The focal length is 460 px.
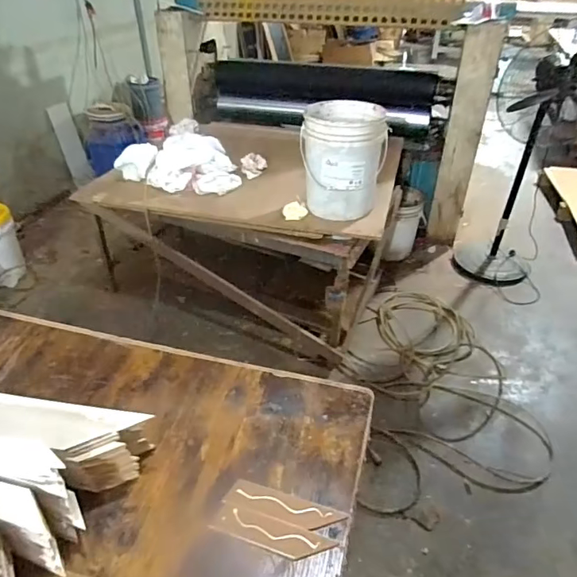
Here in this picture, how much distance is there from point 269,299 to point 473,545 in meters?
1.107

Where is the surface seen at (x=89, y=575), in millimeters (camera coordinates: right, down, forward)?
(-254, 366, 583)

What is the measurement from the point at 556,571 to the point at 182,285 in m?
1.675

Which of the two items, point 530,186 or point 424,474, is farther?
point 530,186

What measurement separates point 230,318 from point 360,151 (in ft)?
2.940

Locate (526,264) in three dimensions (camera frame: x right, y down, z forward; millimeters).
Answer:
(1336, -136, 2565)

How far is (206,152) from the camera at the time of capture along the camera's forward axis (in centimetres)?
207.6

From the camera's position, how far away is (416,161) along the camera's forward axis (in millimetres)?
2552

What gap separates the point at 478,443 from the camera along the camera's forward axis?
1.686 meters

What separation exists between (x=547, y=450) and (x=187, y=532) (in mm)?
1540

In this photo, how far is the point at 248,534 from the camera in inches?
23.87

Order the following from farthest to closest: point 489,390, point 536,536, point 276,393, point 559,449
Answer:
1. point 489,390
2. point 559,449
3. point 536,536
4. point 276,393

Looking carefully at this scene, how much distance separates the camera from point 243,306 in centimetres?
196.3

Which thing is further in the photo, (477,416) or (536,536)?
(477,416)

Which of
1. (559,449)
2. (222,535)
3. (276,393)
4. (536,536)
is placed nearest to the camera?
(222,535)

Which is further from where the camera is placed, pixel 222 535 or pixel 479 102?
pixel 479 102

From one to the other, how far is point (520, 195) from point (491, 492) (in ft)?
5.668

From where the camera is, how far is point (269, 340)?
1956 mm

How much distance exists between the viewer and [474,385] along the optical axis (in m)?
1.904

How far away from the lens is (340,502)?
658 millimetres

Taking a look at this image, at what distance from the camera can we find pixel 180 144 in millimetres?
2164

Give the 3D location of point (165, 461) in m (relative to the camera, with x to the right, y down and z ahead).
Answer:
(-0.191, 0.268, 0.710)

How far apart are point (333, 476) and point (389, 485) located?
0.891m
